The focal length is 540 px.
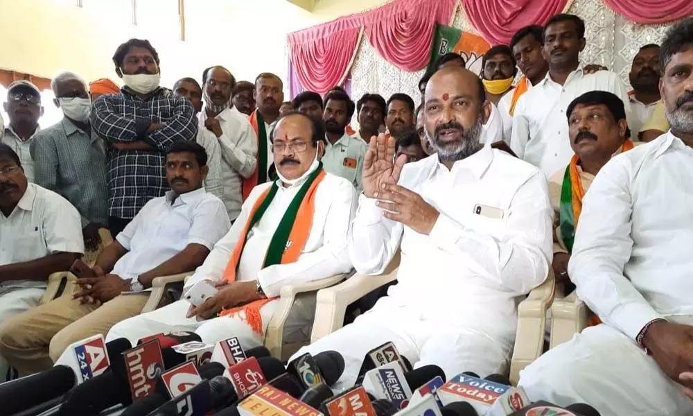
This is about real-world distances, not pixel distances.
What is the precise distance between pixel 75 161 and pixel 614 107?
10.6 feet

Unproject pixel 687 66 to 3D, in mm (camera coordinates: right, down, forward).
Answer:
(1023, -424, 1625)

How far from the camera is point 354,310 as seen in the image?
2.98 meters

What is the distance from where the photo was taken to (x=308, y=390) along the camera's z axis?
0.95m

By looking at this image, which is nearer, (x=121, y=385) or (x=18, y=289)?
(x=121, y=385)

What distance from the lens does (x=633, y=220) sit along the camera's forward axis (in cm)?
168

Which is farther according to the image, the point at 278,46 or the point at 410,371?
the point at 278,46

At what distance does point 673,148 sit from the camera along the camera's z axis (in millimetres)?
1685

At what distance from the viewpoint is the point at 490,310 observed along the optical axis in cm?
188

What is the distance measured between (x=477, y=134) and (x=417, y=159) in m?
1.11

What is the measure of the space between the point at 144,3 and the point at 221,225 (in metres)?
8.07

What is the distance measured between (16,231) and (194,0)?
8196 mm

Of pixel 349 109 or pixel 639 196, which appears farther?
pixel 349 109

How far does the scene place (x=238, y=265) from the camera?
271 cm

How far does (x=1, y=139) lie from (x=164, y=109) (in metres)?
1.17

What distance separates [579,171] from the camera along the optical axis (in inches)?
102

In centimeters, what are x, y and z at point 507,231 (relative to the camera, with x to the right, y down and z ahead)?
(57, 8, 192)

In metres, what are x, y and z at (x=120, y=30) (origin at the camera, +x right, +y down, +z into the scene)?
(-3.89, -3.04, 9.30)

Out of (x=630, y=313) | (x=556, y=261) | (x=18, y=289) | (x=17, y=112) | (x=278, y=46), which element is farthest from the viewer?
(x=278, y=46)

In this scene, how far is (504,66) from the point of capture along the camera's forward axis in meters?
4.29

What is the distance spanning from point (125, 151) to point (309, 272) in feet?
5.67

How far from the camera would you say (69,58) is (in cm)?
864

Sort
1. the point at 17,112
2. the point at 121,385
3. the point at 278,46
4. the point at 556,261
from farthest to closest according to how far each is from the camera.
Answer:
1. the point at 278,46
2. the point at 17,112
3. the point at 556,261
4. the point at 121,385
